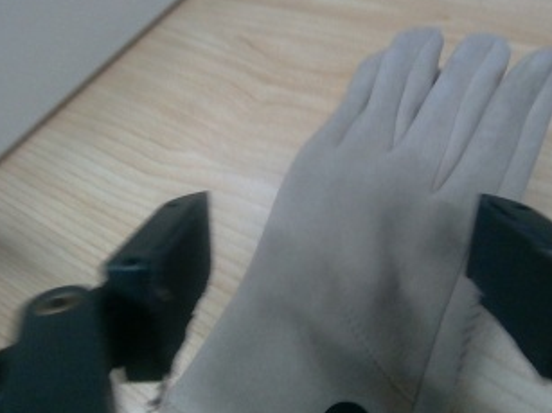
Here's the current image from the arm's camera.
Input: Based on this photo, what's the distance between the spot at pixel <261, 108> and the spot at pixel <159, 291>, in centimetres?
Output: 17.3 cm
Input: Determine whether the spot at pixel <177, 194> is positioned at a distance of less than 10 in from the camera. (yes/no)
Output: Yes
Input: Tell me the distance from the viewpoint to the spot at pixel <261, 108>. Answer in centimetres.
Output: 22.5 cm
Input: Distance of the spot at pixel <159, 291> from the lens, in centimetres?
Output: 6.8 cm
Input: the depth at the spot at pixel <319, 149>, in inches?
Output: 6.3 in
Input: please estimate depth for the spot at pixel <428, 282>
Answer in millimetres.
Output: 114 mm
